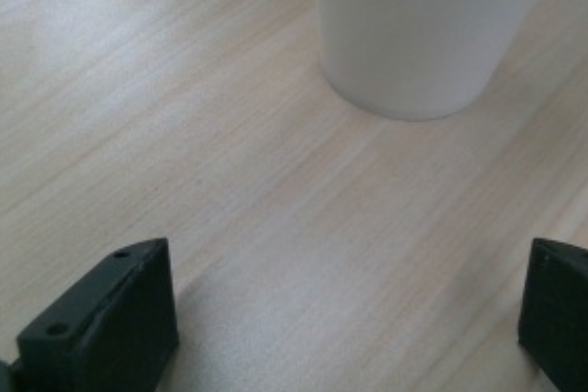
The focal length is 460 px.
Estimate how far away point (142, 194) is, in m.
0.12
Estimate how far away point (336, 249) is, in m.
0.11
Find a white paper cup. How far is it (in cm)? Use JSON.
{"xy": [416, 36], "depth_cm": 11.0}
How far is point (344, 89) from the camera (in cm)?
13.7
